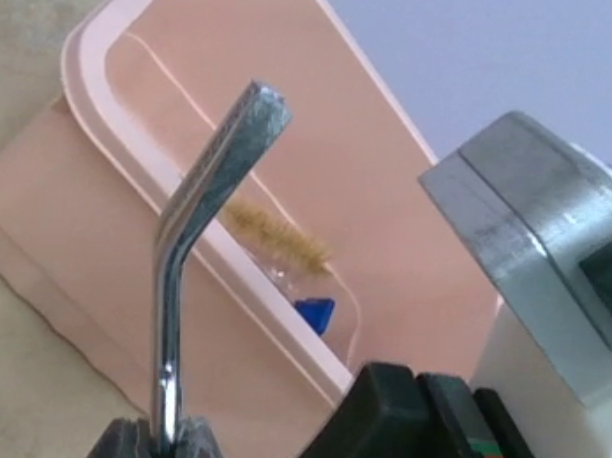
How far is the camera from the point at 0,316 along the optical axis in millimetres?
361

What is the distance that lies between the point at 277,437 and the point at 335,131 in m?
0.201

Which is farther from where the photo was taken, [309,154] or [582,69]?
[582,69]

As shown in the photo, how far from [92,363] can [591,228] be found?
32.4 centimetres

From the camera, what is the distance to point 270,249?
506mm

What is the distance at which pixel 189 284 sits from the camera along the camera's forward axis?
0.988 ft

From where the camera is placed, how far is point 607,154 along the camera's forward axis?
0.601 metres

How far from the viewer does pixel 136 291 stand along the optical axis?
321 mm

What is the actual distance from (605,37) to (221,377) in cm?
41.7

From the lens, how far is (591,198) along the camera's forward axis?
0.385 feet

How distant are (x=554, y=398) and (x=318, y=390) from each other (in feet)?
0.591

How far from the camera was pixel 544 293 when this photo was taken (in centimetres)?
11.9

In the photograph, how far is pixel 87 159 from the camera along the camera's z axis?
27.7 cm

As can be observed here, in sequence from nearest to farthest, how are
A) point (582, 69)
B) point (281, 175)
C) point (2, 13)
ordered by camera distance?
point (2, 13) → point (281, 175) → point (582, 69)

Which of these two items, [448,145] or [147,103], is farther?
[448,145]

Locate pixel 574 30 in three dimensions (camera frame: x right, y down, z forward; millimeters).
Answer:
(196, -145, 611)

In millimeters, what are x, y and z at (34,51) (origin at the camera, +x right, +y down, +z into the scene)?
(-164, -106, 450)

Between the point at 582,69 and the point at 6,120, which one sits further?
the point at 582,69

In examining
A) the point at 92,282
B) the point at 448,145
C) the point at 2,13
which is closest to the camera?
the point at 92,282

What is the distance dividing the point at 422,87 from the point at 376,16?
0.078 meters

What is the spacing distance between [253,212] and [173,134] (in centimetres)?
7.2

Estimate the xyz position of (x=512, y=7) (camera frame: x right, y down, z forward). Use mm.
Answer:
(157, -170, 634)

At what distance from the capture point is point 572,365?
124mm
